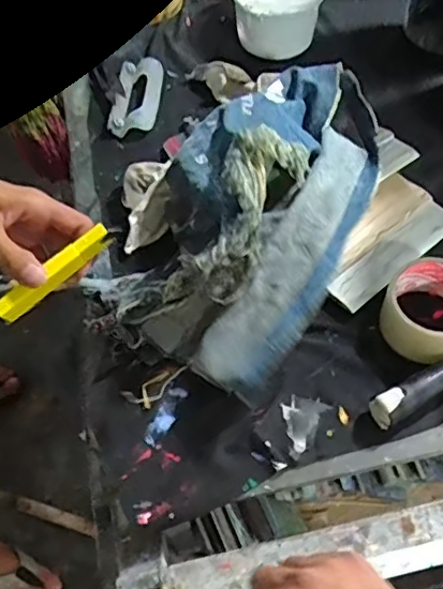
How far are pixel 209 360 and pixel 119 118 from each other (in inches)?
14.30

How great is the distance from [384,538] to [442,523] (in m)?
0.050

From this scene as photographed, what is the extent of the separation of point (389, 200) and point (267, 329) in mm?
239

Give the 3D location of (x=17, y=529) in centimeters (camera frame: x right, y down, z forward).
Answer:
(-44.5, 51.5, 130.5)

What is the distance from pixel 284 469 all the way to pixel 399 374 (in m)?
0.141

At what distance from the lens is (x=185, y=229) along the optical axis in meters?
0.558

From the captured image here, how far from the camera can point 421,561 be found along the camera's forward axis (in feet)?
1.435

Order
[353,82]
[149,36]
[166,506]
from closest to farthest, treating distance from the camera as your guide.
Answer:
[166,506] → [353,82] → [149,36]

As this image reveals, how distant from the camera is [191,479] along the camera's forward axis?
0.498 metres

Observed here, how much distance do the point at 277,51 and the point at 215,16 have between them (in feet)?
0.433

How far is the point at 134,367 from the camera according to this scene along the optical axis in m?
0.560

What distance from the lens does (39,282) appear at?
463 millimetres

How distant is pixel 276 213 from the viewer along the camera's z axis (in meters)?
0.539

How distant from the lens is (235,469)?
50.2 centimetres

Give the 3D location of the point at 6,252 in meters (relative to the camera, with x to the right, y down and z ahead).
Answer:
(-0.160, -0.031, 0.463)

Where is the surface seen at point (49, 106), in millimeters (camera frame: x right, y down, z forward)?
(-196, -214, 718)

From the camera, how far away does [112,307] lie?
1.885 ft

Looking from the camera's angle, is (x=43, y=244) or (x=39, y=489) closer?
(x=43, y=244)

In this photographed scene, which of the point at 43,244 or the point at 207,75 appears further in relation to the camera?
the point at 207,75

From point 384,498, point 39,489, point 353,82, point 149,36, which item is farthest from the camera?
point 39,489

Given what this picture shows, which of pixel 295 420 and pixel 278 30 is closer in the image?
pixel 295 420

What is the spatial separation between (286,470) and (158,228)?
29.0 cm

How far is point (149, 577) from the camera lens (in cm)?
46.1
